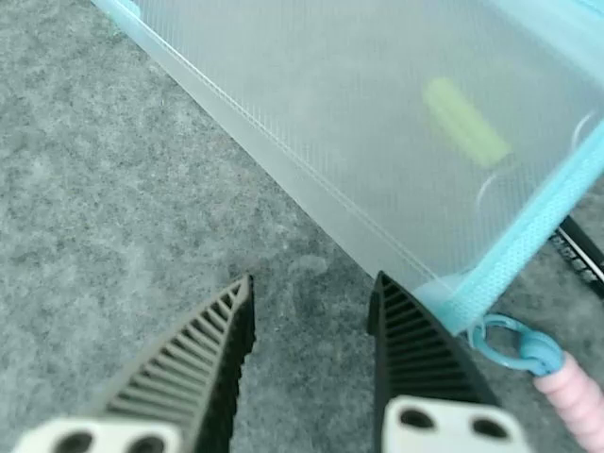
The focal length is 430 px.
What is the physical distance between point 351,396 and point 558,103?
0.454ft

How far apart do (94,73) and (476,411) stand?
0.619ft

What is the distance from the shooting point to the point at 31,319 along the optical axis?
0.15m

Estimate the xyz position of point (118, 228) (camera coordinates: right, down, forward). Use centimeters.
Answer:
(-7.0, 0.0, 16.4)

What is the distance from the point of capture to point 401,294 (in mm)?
115

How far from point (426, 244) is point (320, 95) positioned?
74 millimetres

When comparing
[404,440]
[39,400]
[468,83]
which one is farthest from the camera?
[468,83]

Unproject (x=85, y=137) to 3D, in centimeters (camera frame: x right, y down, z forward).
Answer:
(-8.8, -3.7, 17.5)

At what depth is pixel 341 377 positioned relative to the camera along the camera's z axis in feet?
0.47

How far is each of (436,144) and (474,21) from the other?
0.06 m

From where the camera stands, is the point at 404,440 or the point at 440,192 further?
the point at 440,192

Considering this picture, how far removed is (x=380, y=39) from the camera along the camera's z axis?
182mm

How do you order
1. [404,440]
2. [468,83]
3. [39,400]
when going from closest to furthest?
[404,440], [39,400], [468,83]

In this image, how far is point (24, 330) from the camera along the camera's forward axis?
154mm

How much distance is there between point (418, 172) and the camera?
164 mm

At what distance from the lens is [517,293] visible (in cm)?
15.0

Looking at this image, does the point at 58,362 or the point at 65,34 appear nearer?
the point at 58,362

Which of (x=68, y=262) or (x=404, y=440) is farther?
(x=68, y=262)

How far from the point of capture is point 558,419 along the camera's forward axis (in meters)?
0.14

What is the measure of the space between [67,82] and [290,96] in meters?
0.10

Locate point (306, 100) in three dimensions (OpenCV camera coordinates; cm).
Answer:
(0.2, -5.2, 17.6)

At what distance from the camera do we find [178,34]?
188mm
